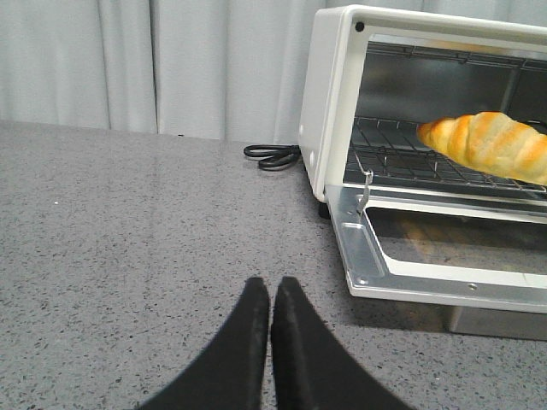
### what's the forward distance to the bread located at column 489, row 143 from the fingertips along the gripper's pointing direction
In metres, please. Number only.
0.267

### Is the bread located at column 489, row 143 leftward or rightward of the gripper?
right

